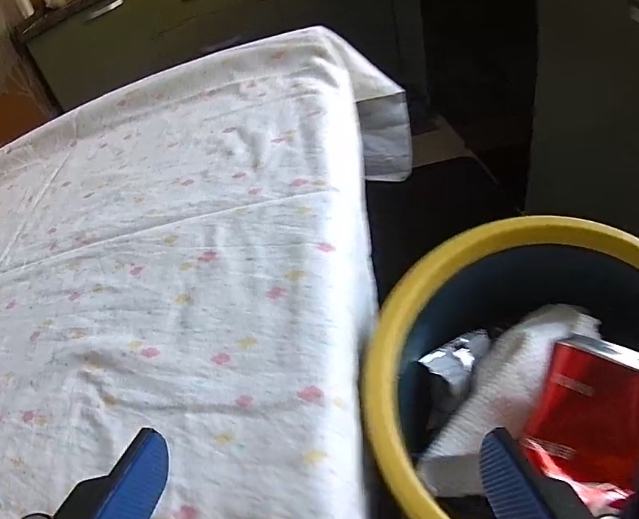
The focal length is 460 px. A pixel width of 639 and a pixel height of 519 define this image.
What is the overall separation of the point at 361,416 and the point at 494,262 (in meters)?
0.141

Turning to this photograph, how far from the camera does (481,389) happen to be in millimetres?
249

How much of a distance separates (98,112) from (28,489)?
385 mm

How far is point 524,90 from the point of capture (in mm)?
852

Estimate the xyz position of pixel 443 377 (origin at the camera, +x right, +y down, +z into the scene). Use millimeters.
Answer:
(82, 77, 285)

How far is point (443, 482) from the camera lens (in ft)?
0.734

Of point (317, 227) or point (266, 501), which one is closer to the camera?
point (266, 501)

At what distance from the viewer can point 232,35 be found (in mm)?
1427

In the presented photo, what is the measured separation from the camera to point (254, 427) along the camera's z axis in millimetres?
181

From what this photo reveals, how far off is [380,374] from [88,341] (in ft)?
0.540

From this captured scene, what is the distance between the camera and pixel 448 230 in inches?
45.49

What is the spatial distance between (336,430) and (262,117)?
264 millimetres

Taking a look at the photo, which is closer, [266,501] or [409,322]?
[266,501]

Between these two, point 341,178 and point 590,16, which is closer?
point 341,178

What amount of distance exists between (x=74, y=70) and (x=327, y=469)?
1682 millimetres

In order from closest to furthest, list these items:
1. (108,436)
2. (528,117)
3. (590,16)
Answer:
1. (108,436)
2. (590,16)
3. (528,117)

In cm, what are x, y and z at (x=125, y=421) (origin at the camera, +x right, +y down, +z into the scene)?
(-9.4, 7.6, 19.5)

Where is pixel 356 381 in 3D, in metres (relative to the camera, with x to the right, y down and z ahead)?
(0.019, 0.061, 0.220)

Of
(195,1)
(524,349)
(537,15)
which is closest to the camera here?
(524,349)

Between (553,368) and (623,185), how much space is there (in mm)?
603

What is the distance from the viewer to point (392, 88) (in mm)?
488

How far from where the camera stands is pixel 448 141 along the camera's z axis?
4.645 ft

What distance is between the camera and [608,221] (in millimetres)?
699
